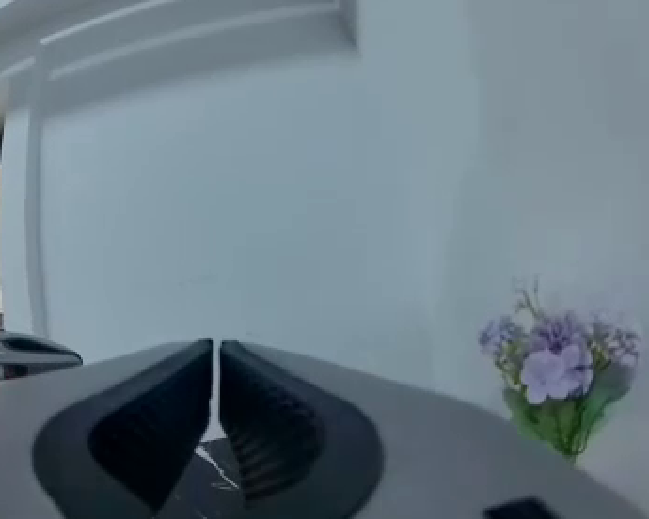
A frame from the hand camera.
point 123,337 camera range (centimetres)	54.9
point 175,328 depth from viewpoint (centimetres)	58.0
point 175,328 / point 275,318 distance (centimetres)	22.4
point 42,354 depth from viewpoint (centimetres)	20.8
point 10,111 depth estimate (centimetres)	39.1
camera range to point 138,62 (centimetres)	52.9
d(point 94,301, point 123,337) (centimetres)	11.1
